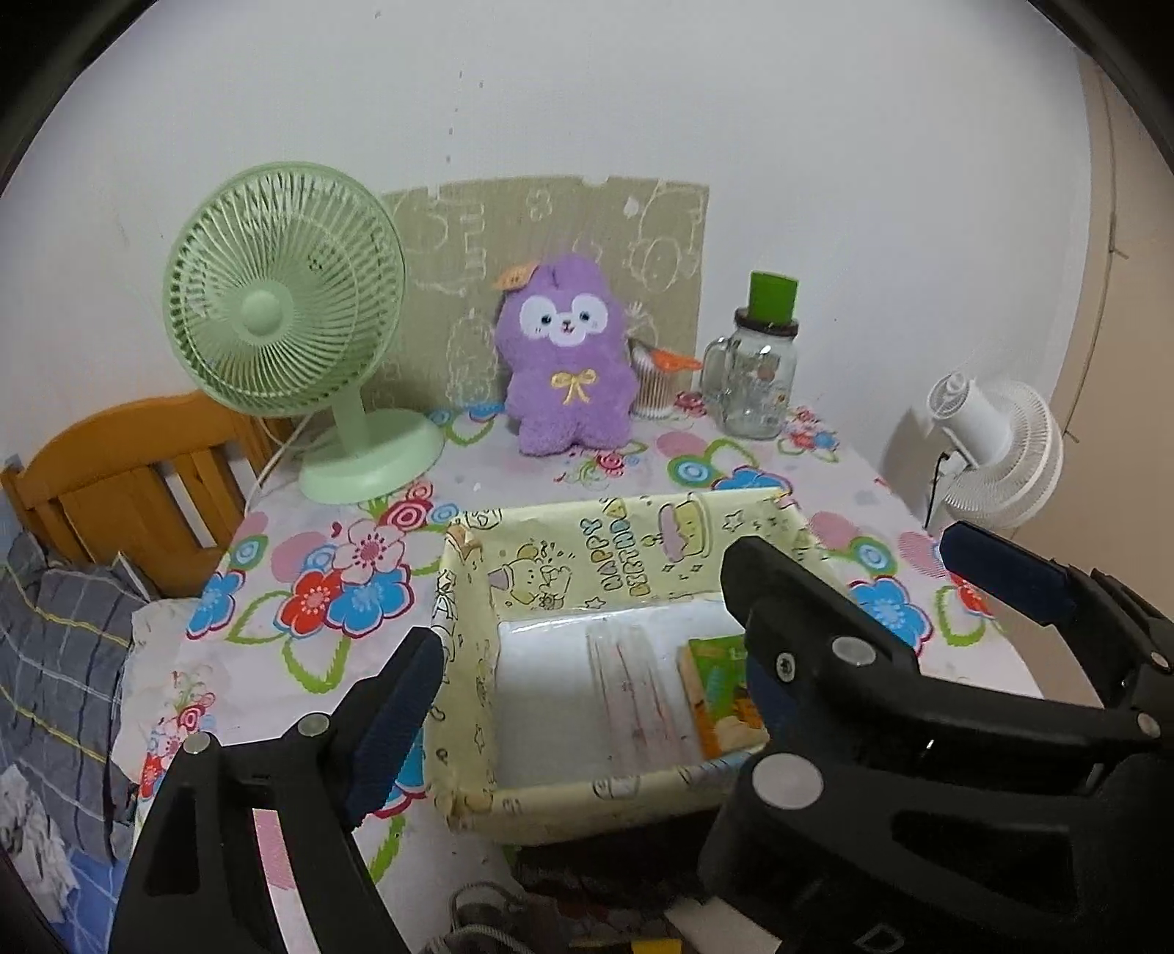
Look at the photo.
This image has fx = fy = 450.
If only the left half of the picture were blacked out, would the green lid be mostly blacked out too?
no
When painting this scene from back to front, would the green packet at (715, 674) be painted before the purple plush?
no
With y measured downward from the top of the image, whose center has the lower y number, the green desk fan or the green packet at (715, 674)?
the green desk fan
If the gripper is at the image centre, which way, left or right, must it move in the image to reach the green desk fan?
left
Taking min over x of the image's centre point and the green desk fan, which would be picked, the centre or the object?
the object
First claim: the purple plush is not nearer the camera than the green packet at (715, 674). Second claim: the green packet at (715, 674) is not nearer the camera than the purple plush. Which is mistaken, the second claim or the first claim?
the second claim
